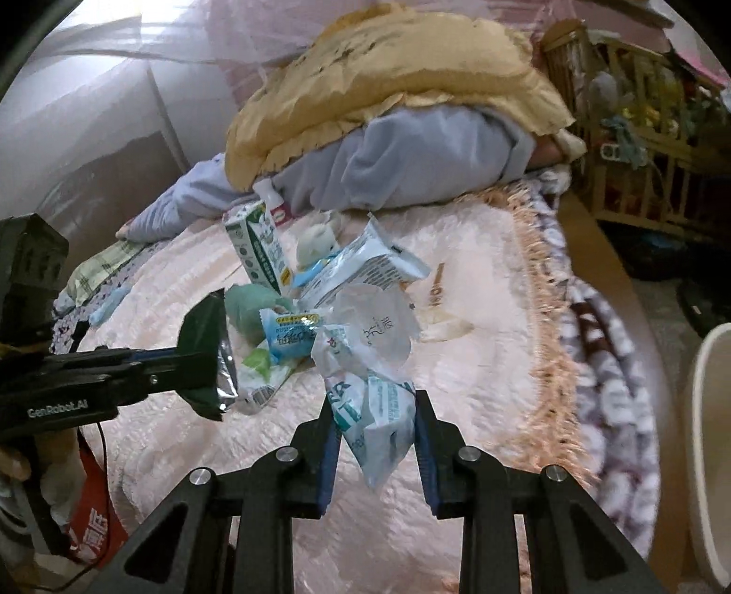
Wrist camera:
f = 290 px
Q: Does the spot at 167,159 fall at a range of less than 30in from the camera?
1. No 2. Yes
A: 1.
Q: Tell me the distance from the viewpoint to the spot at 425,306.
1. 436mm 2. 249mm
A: 2.
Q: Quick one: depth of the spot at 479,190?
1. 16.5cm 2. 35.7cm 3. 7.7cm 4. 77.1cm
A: 2.
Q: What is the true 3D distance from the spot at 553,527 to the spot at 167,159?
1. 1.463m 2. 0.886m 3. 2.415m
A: 3.
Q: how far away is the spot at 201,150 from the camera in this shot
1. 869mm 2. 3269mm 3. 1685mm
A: 3.
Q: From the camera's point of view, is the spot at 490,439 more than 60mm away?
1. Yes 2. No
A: 1.
